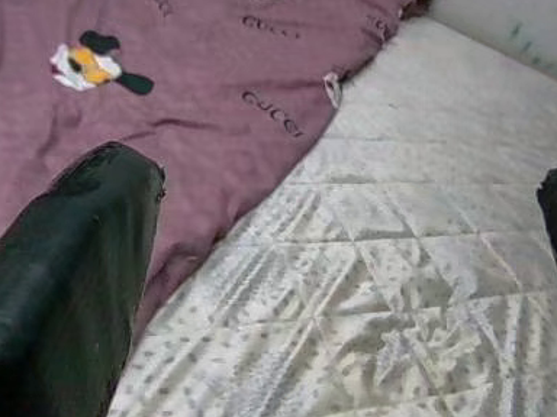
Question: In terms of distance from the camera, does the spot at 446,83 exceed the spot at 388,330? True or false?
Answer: true

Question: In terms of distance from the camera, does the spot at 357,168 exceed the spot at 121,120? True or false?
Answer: true

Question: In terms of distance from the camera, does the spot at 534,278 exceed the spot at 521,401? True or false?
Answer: true

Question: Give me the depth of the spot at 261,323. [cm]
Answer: Depth: 53 cm.

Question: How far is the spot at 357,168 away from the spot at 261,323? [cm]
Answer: Close to 29 cm.

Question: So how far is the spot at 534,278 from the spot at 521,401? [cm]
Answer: Around 19 cm.

